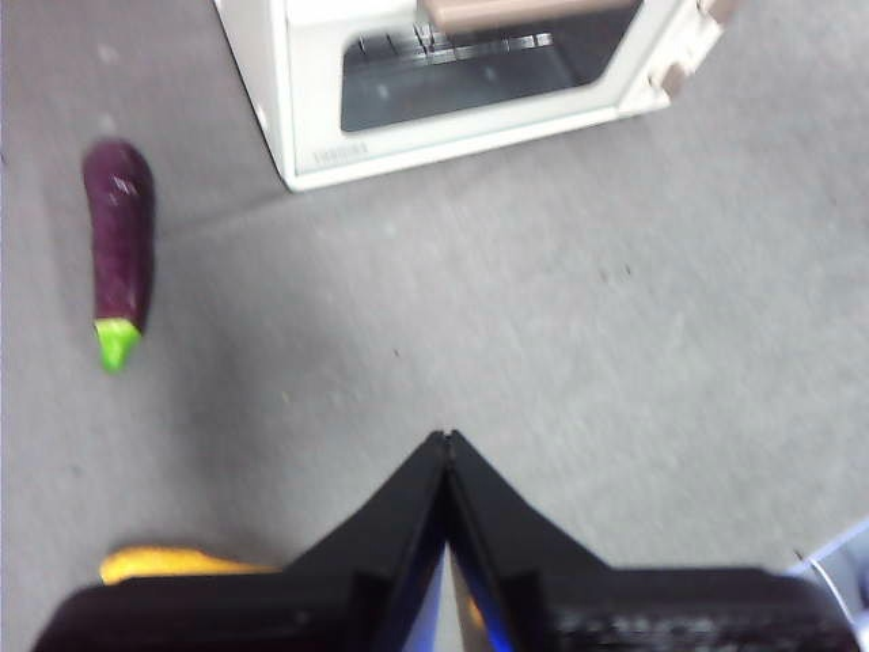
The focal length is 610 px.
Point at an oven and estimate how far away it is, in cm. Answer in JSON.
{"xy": [463, 82], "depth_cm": 47.4}
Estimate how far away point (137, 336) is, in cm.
42.0
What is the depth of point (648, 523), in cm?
44.3
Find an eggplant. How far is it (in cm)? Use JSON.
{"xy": [120, 243], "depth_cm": 42.6}
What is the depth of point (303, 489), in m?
0.412
